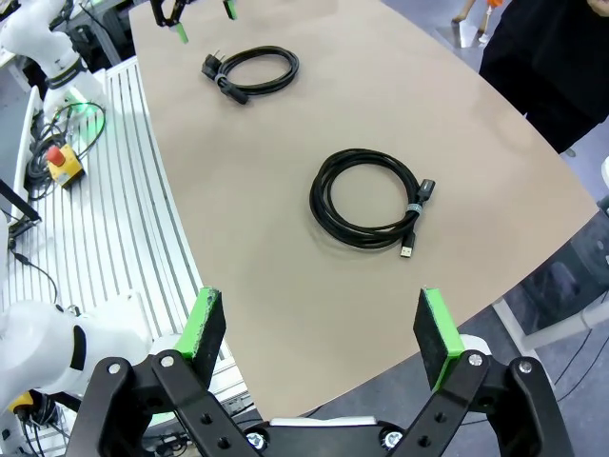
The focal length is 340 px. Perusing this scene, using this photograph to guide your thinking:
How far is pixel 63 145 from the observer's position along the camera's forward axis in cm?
74.5

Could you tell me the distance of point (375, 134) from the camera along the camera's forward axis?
506 millimetres

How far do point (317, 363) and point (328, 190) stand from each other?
224 mm

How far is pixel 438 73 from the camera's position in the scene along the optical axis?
56.5 centimetres

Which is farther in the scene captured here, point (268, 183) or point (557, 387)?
point (557, 387)

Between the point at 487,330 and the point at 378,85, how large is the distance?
1.06m

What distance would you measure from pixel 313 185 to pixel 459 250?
0.21 meters

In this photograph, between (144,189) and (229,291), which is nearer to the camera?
(229,291)

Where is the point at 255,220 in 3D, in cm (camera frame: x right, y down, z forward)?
(-6.7, -2.1, 45.4)

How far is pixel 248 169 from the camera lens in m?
0.49

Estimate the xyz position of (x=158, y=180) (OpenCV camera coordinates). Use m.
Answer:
(-0.315, -0.119, 0.681)

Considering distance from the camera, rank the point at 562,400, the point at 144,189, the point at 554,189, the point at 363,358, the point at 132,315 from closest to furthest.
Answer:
the point at 363,358, the point at 554,189, the point at 132,315, the point at 144,189, the point at 562,400

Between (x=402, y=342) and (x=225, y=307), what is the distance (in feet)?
0.70

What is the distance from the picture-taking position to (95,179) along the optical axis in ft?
2.32

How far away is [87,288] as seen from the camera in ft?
1.92

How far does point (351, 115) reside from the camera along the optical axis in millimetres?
527

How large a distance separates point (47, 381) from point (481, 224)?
588 millimetres

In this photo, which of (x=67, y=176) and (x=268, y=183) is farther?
(x=67, y=176)

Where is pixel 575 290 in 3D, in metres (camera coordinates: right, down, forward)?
(0.955, 0.194, 0.943)

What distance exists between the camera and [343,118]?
52.4 cm

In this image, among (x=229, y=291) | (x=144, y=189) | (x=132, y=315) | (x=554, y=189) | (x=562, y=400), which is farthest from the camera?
(x=562, y=400)

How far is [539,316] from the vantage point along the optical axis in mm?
1165

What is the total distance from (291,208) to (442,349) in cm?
36.9
